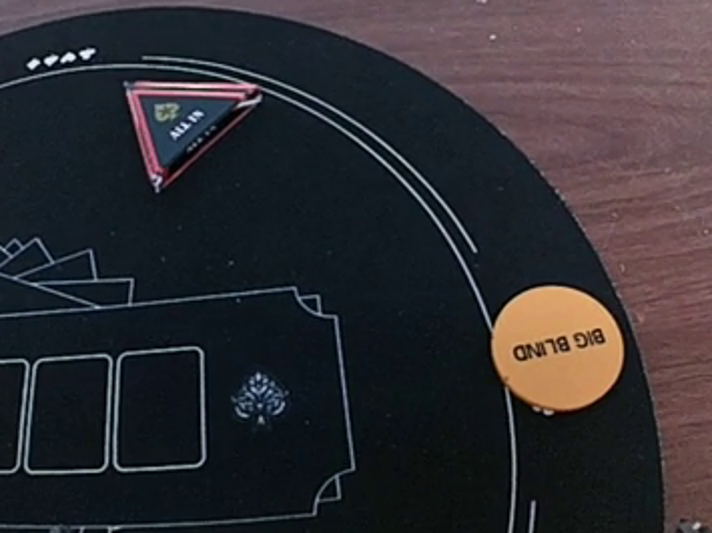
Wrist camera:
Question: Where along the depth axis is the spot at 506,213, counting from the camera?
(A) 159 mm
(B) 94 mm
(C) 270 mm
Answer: C

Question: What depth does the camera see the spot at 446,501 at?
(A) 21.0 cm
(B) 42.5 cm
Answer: A

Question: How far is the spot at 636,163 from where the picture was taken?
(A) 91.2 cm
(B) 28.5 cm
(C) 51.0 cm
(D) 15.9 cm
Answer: B

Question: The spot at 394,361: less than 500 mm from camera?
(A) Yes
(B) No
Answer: A

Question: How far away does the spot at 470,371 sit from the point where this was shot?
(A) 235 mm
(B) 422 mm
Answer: A

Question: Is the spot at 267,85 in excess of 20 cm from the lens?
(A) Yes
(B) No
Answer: A

